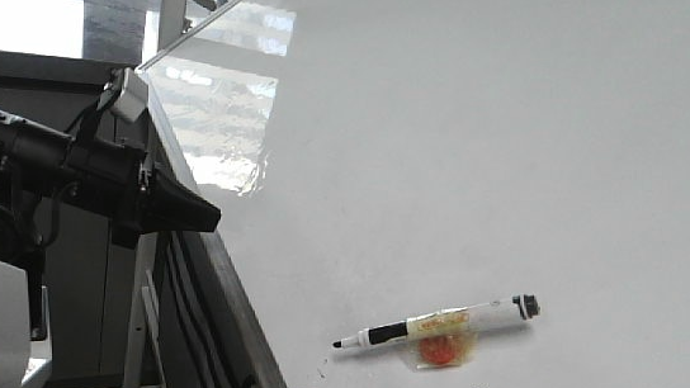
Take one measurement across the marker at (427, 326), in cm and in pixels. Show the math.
Real span: about 13.8 cm
Edges: (333, 345), (538, 306)
Span in pixels = sqrt((538 - 333)^2 + (345 - 306)^2) = 209 px
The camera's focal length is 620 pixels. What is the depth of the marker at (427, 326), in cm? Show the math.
Distance = focal length * real span / span in pixels = 620 * 13.8 / 209 = 40.9 cm
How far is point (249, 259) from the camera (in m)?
0.56
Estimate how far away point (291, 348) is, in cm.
47.5
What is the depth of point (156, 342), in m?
1.10
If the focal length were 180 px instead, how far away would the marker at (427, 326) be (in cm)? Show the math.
Distance = focal length * real span / span in pixels = 180 * 13.8 / 209 = 11.9 cm
